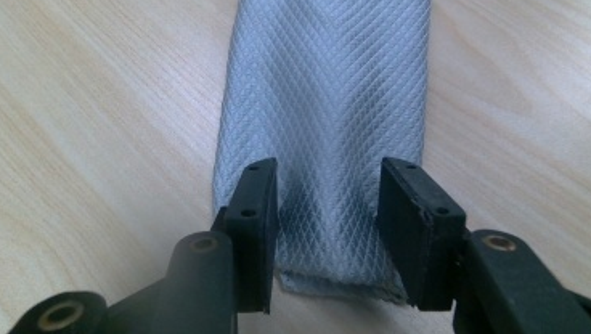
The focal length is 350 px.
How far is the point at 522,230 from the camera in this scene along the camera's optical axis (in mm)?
116

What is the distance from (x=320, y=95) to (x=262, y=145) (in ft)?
0.080

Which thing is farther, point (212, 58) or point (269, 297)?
point (212, 58)

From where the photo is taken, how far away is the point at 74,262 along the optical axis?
109mm

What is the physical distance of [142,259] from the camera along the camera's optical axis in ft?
0.360

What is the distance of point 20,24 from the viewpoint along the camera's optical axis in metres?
0.141

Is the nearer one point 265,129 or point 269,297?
point 269,297

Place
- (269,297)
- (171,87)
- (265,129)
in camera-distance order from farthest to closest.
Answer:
(171,87) → (265,129) → (269,297)

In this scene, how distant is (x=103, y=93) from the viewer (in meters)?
0.131

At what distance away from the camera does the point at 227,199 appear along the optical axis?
116 millimetres

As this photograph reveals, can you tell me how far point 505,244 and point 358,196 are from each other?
4.1cm

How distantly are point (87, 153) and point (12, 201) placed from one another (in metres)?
0.027

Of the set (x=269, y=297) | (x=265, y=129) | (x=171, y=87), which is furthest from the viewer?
(x=171, y=87)

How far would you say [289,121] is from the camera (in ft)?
0.360

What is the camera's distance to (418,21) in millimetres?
139

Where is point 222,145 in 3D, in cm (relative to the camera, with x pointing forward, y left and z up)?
(12.3, 2.6, 0.8)

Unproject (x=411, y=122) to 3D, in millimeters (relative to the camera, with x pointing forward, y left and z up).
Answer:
(119, -40, 15)

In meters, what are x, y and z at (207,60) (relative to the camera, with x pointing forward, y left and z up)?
(0.138, 0.035, 0.042)

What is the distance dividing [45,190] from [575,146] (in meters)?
0.189

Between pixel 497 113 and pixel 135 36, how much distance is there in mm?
146

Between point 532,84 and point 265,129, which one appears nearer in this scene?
point 265,129

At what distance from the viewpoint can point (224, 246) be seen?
0.212 feet

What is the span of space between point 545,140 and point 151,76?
0.496 ft
